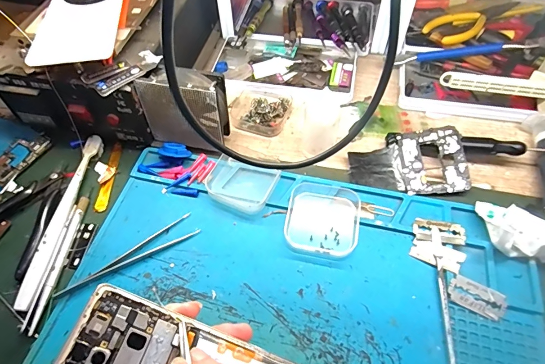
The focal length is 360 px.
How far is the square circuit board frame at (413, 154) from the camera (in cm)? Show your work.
Edge pixels: (391, 163), (467, 163)
True size across the view: about 7.6 cm
Apparent size = 467 - 391 = 76 px
Distance = focal length * true size / apparent size = 360 * 7.6 / 76 = 36.0 cm
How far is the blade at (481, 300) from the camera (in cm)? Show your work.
Edge pixels: (448, 284), (505, 311)
True size across the view: about 5.0 cm
Apparent size = sqrt((505 - 448)^2 + (311 - 284)^2) = 63 px
Distance = focal length * true size / apparent size = 360 * 5.0 / 63 = 28.6 cm
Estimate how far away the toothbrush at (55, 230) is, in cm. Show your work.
Edge pixels: (99, 136), (17, 310)
True size across the view: about 18.8 cm
Apparent size = sqrt((99 - 17)^2 + (310 - 136)^2) = 192 px
Distance = focal length * true size / apparent size = 360 * 18.8 / 192 = 35.2 cm
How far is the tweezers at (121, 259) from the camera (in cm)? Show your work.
Edge pixels: (52, 298), (191, 213)
True size across the view: about 14.4 cm
Apparent size = sqrt((191 - 52)^2 + (298 - 213)^2) = 163 px
Distance = focal length * true size / apparent size = 360 * 14.4 / 163 = 31.8 cm
